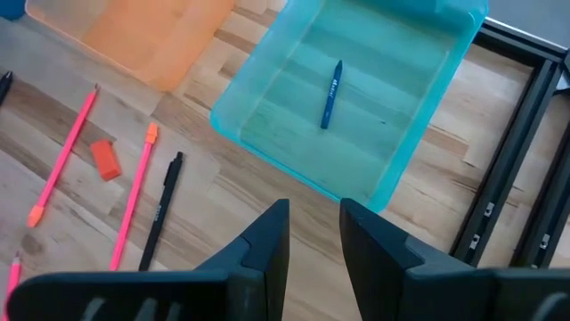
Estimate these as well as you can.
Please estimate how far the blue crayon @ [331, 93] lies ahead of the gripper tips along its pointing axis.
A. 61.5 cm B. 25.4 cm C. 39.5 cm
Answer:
B.
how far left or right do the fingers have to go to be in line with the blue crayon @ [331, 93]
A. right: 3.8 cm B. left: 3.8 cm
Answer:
A.
